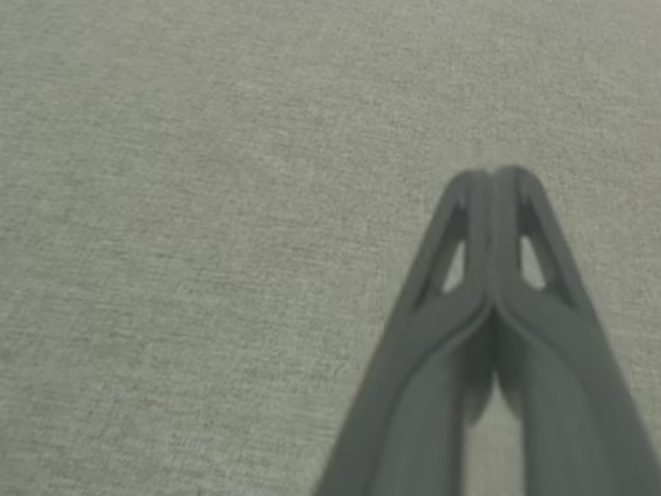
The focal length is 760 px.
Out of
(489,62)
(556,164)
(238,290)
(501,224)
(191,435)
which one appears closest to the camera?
(501,224)

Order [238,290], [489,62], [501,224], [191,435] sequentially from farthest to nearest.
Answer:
[489,62]
[238,290]
[191,435]
[501,224]

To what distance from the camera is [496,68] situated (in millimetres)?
347

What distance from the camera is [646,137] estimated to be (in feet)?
1.03

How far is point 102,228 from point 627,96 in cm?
23.0

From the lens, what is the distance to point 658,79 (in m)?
0.35

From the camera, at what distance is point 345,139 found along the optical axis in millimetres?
305

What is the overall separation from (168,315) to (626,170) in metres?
0.18

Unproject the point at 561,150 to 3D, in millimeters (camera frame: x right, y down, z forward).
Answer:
(95, -40, 305)

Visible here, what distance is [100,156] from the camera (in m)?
0.29

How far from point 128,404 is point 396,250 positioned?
0.302 feet

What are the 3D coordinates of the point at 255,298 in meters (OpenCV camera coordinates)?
(-0.022, 0.015, 0.253)

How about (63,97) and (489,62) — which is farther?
(489,62)

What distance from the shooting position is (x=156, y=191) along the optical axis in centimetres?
28.3

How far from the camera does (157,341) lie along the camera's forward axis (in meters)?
0.24

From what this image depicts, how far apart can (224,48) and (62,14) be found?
0.243ft

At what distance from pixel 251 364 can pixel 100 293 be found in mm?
52

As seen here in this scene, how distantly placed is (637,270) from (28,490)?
7.51 inches

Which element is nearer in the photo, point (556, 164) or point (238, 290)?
point (238, 290)

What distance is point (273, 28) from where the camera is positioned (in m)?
0.36

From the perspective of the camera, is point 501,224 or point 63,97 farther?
point 63,97

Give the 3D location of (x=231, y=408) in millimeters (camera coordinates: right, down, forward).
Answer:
(-25, 43, 229)

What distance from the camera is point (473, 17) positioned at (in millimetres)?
389
